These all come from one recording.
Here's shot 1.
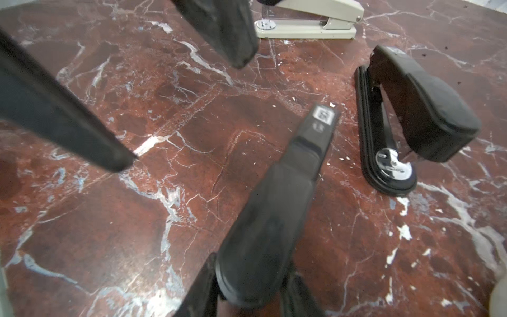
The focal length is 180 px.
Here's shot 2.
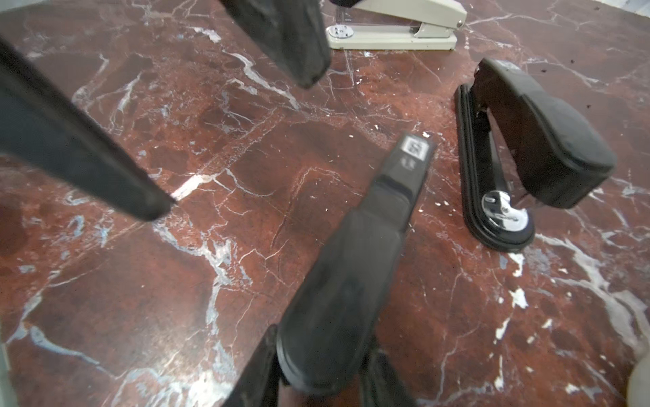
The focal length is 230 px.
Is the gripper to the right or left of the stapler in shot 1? left
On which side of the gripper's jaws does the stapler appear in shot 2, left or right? right
